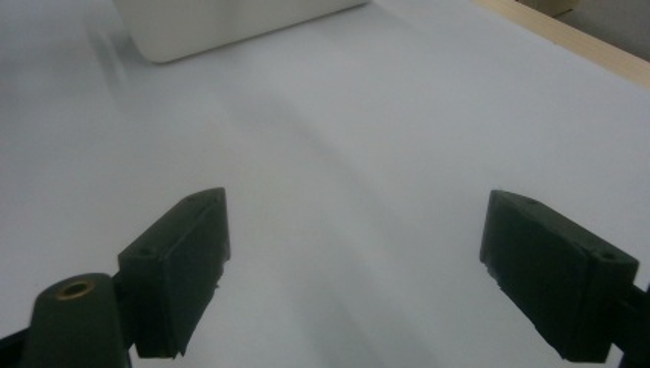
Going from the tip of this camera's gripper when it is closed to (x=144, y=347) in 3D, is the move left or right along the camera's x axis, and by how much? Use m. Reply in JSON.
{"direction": "left", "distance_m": 0.046}

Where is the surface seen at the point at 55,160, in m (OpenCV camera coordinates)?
(-0.193, -0.017, 0.237)

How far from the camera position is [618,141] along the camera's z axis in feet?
0.835

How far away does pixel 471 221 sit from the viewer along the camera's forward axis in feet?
0.690

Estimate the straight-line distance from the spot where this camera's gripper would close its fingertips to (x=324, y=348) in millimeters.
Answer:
92

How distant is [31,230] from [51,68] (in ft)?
0.594

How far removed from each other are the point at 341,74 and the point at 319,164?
0.110 m

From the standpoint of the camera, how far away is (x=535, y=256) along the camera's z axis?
7.6 cm

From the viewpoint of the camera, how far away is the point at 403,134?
0.258 meters

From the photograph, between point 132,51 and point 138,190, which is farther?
point 132,51

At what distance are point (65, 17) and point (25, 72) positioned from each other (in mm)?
100

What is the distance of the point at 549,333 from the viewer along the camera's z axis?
2.86 inches

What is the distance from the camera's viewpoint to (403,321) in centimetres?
17.2

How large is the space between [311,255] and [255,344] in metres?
0.055

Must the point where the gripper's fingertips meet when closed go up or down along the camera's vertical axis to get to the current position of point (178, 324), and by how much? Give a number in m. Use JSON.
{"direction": "down", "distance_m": 0.023}

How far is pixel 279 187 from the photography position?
0.224 meters

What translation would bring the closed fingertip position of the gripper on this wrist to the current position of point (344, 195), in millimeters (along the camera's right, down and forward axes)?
(4, 1, 109)

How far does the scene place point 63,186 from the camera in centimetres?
22.3

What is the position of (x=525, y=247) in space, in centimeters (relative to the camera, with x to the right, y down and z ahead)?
(4.8, 1.5, 8.0)

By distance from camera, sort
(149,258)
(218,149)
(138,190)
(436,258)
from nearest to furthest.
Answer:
(149,258) < (436,258) < (138,190) < (218,149)

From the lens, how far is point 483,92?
0.290 meters

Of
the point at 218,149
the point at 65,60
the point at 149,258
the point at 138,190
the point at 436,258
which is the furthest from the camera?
the point at 65,60

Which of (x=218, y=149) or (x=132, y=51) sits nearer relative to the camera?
(x=218, y=149)

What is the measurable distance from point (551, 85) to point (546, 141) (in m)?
0.079

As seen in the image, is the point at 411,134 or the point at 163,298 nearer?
the point at 163,298

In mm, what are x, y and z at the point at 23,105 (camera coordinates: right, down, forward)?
(-247, -65, 272)

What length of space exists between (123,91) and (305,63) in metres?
0.162
